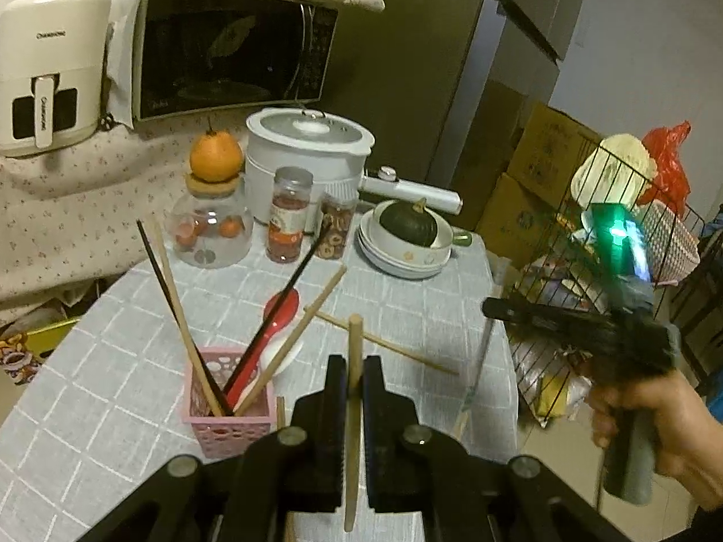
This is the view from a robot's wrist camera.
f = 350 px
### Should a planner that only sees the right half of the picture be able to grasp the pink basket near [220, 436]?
no

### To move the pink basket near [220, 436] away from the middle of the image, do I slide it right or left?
left

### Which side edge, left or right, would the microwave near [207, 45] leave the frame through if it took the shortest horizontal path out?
left

